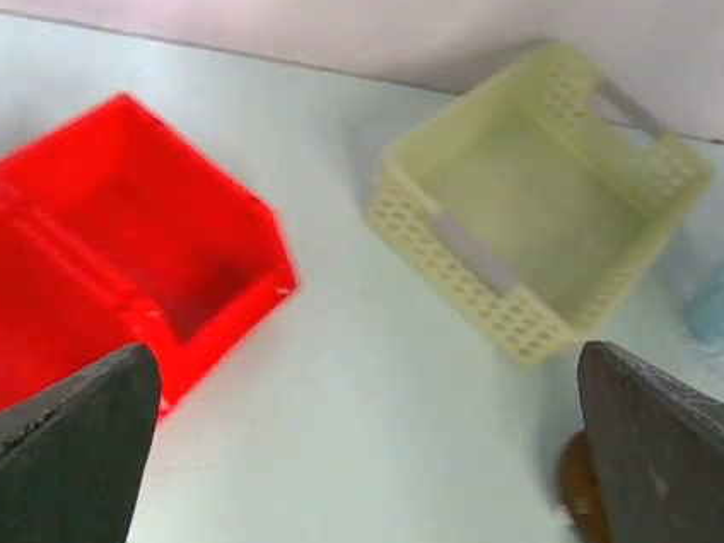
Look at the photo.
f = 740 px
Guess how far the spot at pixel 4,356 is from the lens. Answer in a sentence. As far as I can tell, the spot at pixel 4,356 is 46.8 cm from the camera.
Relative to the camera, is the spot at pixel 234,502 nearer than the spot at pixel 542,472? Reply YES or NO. YES
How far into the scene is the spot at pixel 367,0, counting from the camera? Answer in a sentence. The distance between the lens and the spot at pixel 367,0 is 67.5 cm.
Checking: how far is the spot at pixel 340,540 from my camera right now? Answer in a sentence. The image puts the spot at pixel 340,540 at a depth of 47.9 cm.
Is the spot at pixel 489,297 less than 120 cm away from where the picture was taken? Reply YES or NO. YES
